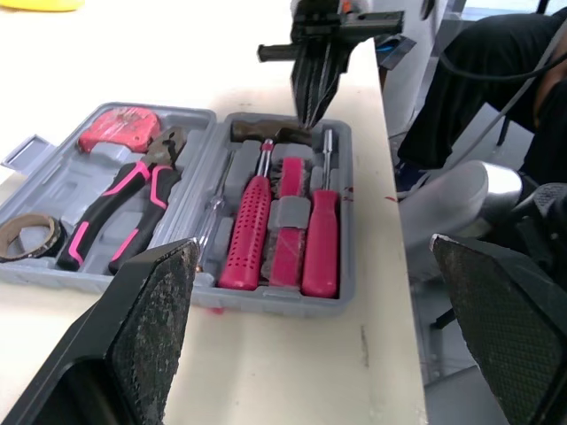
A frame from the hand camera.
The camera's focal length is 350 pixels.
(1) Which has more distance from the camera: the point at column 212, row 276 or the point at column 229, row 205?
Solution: The point at column 229, row 205.
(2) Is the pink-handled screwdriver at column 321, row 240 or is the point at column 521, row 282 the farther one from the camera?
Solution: The pink-handled screwdriver at column 321, row 240.
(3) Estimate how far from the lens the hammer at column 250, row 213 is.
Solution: Around 9.3in.
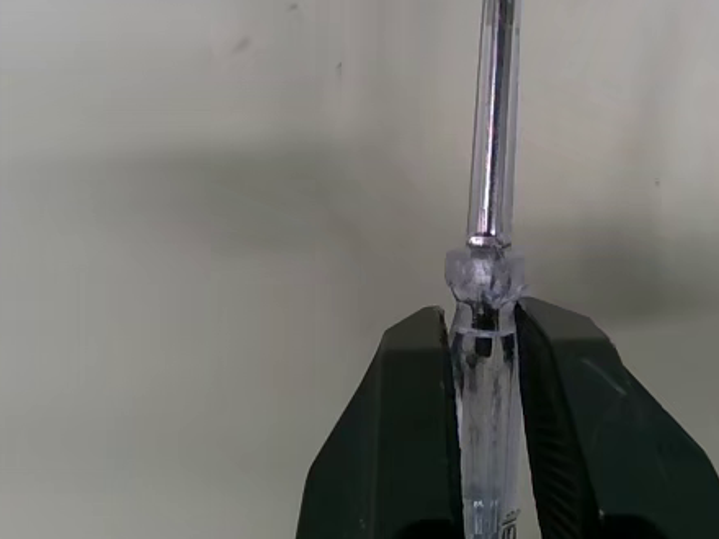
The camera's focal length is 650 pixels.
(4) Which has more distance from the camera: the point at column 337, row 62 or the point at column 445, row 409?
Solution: The point at column 337, row 62.
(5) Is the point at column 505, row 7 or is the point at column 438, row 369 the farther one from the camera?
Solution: The point at column 505, row 7.
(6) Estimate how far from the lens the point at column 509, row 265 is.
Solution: Around 3.9in.
